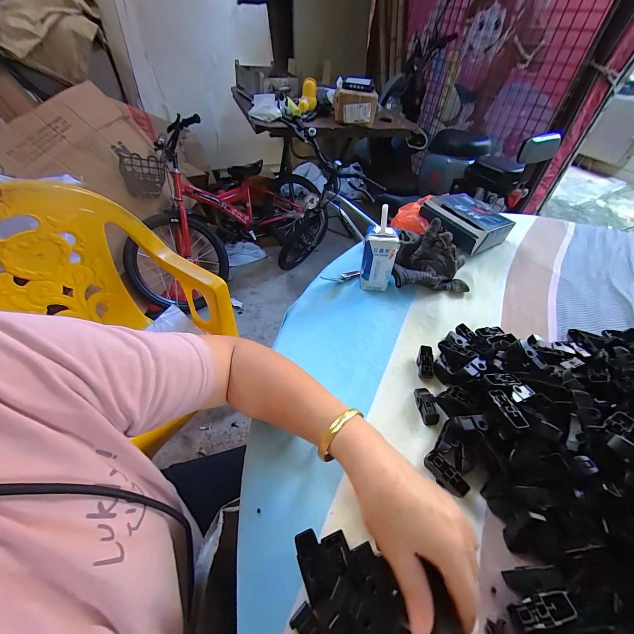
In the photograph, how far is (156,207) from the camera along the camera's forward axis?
4.959ft

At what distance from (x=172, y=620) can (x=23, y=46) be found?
2642mm

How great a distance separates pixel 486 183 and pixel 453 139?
400 mm

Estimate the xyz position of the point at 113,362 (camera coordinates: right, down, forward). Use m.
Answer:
(-0.155, 0.035, 0.216)

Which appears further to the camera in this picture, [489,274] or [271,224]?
[271,224]

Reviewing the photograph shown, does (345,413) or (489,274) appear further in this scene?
(489,274)

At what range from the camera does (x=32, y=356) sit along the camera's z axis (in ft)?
0.571

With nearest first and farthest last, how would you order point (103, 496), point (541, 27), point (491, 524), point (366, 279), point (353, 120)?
point (103, 496) < point (491, 524) < point (366, 279) < point (353, 120) < point (541, 27)

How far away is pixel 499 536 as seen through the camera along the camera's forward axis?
0.889 feet

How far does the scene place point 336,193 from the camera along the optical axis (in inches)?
56.91

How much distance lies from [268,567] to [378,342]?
286 mm

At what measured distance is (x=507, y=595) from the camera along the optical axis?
0.793ft

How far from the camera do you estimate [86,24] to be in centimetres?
174.2

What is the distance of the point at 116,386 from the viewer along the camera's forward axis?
0.700 ft

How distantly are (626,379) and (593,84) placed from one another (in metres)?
2.617

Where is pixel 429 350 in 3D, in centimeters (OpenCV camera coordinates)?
(15.6, 4.7, 39.3)

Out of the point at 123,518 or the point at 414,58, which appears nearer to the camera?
the point at 123,518

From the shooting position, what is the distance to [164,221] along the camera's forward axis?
4.775ft

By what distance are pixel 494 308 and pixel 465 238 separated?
15.5cm

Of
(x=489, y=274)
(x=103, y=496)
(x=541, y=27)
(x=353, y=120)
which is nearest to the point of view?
(x=103, y=496)

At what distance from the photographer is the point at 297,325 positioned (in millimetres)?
447

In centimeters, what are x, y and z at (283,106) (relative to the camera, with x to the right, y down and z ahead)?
(-17.4, -110.7, 148.3)

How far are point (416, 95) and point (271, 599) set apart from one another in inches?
114.58
